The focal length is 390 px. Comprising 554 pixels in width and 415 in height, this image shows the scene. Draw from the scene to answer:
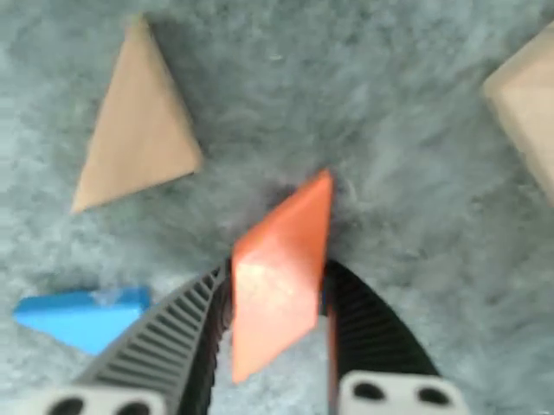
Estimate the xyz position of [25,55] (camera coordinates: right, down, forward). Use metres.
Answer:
(-0.052, -0.032, 0.085)

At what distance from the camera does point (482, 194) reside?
0.349 feet

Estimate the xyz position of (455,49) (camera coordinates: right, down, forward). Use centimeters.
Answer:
(4.1, -3.3, 8.5)

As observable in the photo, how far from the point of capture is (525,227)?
0.372 ft

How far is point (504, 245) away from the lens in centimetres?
11.7

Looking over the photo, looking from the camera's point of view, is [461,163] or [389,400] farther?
[461,163]

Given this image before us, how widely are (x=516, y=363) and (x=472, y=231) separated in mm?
75

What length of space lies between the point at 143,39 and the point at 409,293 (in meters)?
0.103

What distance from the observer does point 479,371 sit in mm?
150

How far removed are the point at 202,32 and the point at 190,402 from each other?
7.6 cm

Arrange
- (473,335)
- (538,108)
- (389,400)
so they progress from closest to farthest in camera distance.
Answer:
1. (389,400)
2. (538,108)
3. (473,335)

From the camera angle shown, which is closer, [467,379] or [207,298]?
[207,298]

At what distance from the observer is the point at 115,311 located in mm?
106

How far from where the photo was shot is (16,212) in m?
0.104

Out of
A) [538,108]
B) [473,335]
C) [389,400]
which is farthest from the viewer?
[473,335]

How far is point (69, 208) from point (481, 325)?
0.135 metres

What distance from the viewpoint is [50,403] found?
0.223ft

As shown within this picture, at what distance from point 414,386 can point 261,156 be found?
59 millimetres

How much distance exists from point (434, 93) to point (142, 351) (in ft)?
0.283

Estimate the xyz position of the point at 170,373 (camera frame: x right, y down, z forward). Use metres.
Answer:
(-0.019, 0.034, 0.079)

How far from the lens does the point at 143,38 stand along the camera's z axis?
82mm

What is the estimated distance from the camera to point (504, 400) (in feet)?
0.538

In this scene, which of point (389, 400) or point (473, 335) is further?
point (473, 335)
